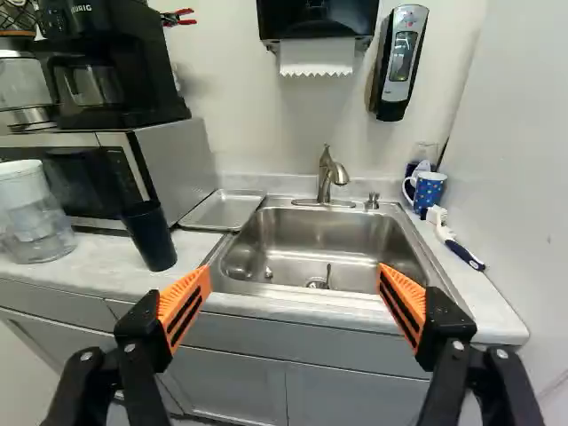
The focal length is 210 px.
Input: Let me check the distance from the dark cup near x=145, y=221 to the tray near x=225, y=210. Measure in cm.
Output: ~36.0 cm.
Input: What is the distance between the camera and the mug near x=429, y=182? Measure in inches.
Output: ~27.8 in.
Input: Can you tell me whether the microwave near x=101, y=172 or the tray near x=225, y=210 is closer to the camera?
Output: The microwave.
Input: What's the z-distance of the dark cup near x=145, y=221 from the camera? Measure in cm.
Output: ~46.5 cm.
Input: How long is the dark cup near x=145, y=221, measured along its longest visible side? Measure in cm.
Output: ~17.7 cm.
